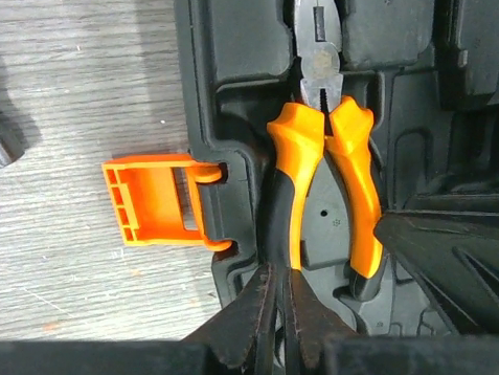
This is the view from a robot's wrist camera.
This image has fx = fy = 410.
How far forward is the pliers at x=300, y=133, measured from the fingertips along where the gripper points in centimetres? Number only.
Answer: 3
